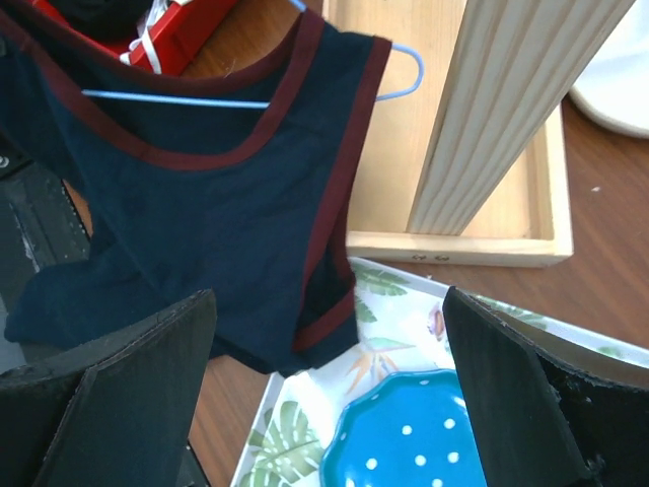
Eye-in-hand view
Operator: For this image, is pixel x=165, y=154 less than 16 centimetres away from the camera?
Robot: Nope.
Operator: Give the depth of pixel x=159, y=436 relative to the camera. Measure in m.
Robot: ~0.101 metres.
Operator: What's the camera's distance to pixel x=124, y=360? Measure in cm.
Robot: ~8.5 centimetres.
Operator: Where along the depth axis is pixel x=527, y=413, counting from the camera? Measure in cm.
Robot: ~8.6 centimetres.
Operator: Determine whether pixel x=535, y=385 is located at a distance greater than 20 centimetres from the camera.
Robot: Nope.
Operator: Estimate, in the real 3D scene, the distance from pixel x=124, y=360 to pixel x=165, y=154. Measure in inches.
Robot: ~12.7 inches.
